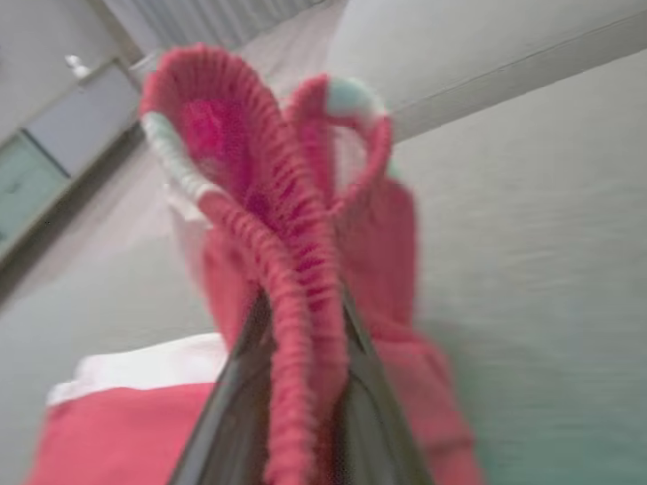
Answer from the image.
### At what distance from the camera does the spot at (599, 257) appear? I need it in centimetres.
roughly 17 cm

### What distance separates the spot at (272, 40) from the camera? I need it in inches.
roughly 122 in

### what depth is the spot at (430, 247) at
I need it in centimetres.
roughly 22 cm

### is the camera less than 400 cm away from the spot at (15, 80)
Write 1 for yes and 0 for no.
1

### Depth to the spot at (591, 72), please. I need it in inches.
roughly 11 in

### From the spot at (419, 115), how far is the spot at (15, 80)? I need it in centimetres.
roughly 281 cm

